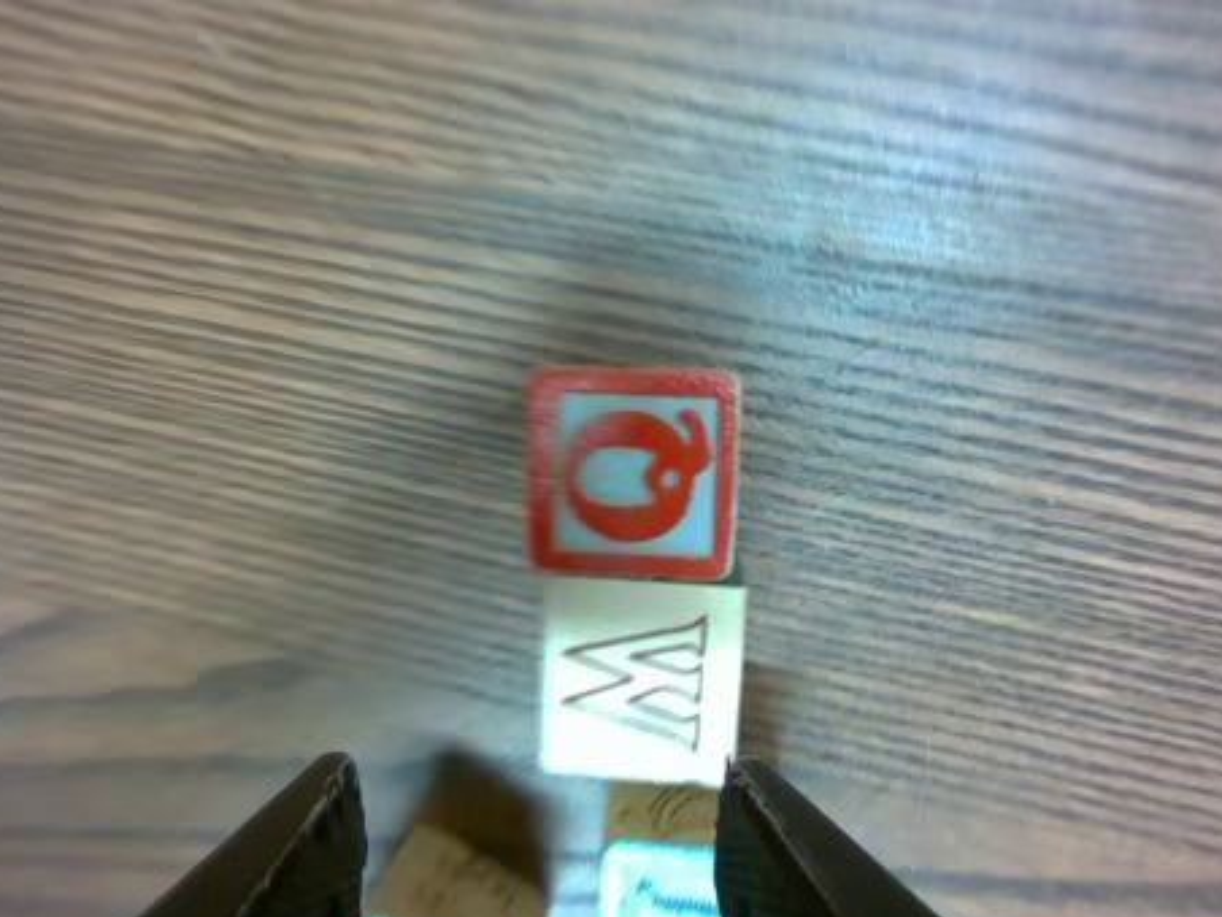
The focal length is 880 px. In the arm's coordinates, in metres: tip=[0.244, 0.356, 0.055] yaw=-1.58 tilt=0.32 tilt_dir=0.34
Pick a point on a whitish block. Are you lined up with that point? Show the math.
Whitish block: at (642, 637)
Where the gripper would land: (562, 686)
Error right in the image: about 0.011 m
Error up in the image: about 0.008 m
Image right, in the arm's axes = (cos(yaw), sin(yaw)) = (cos(-1.58), sin(-1.58)) = (-0.009, -1.000)
Image up, in the arm's axes = (-sin(yaw), cos(yaw)) = (1.000, -0.009)
Move = error right * image right + error up * image up = 0.011 * (-0.009, -1.000) + 0.008 * (1.000, -0.009) = (0.008, -0.011) m
New position = tip + move = (0.244, 0.356) + (0.008, -0.011) = (0.252, 0.345) m
Distance to move = sqrt(0.008^2 + (-0.011)^2) = 0.014 m
Lined up (within 0.02 m)? 0.014 < 0.02, so yes
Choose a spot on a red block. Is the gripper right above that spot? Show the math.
Red block: at (631, 444)
Where the gripper would land: (562, 686)
Error right in the image: about 0.009 m
Error up in the image: about 0.036 m
Image right, in the arm's axes = (cos(yaw), sin(yaw)) = (cos(-1.58), sin(-1.58)) = (-0.009, -1.000)
Image up, in the arm's axes = (-sin(yaw), cos(yaw)) = (1.000, -0.009)
Move = error right * image right + error up * image up = 0.009 * (-0.009, -1.000) + 0.036 * (1.000, -0.009) = (0.036, -0.009) m
New position = tip + move = (0.244, 0.356) + (0.036, -0.009) = (0.280, 0.347) m
Distance to move = sqrt(0.036^2 + (-0.009)^2) = 0.037 m
Lined up (within 0.02 m)? 0.037 >= 0.02, so no
